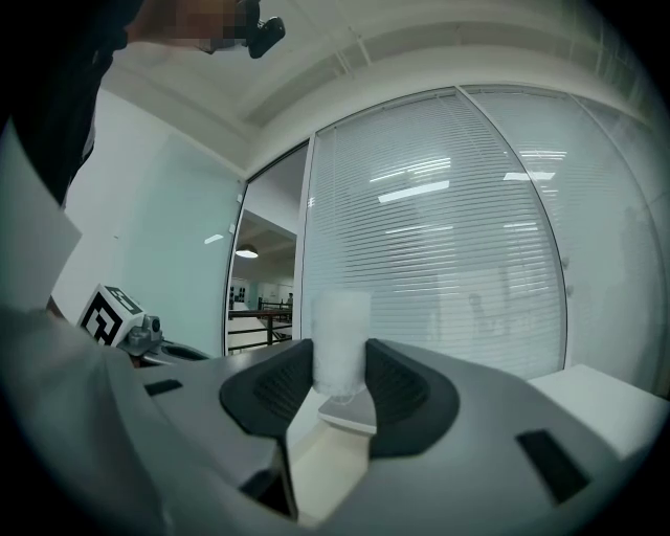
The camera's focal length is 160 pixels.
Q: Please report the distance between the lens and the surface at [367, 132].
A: about 77.4 centimeters
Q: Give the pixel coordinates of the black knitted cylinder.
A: black knitted cylinder not found
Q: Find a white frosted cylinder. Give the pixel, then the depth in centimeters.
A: [340, 340], 10.0 centimeters
